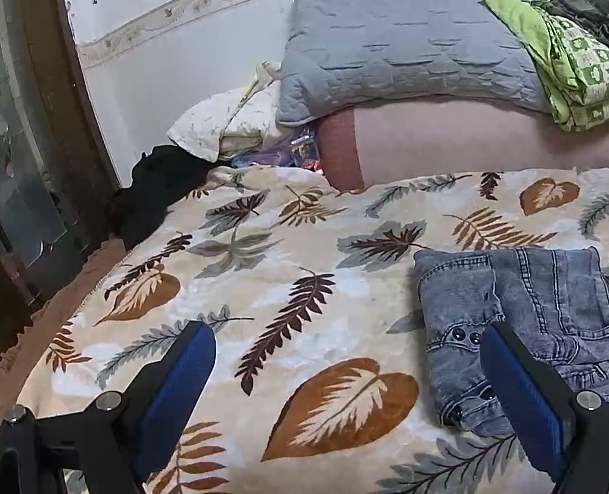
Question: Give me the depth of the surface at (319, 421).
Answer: It's 33 cm away.

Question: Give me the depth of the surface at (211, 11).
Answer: It's 94 cm away.

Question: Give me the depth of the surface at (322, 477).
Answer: It's 28 cm away.

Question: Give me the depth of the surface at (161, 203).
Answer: It's 83 cm away.

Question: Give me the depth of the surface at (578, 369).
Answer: It's 26 cm away.

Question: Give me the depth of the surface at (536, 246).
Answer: It's 47 cm away.

